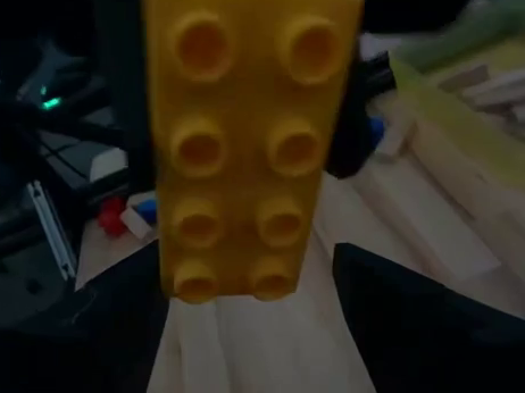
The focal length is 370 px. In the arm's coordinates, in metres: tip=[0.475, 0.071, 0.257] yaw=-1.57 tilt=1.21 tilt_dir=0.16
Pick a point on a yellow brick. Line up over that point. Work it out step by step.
Yellow brick: at (247, 143)
Spot straight below the gripper: (258, 253)
Offset right in the image ≈ 0.014 m (as if seen from straight overhead; perspective puts the point's pixel left of the landing spot)
Offset up in the image ≈ -0.011 m (as if seen from straight overhead; perspective puts the point's pixel above the landing spot)
Image right, in the arm's axes = (cos(yaw), sin(yaw)) = (cos(-1.57), sin(-1.57)) = (0.001, -1.000)
Image up, in the arm's axes = (-sin(yaw), cos(yaw)) = (1.000, 0.001)
Move = offset right * image right + offset up * image up = 0.014 * (0.001, -1.000) + (-0.011) * (1.000, 0.001) = (-0.011, -0.014) m
Goal = tip + move = (0.475, 0.071) + (-0.011, -0.014) = (0.464, 0.057) m
Length of the move = sqrt((-0.011)^2 + (-0.014)^2) = 0.018 m
Lined up already (within 0.02 m)? 0.018 < 0.02, so yes
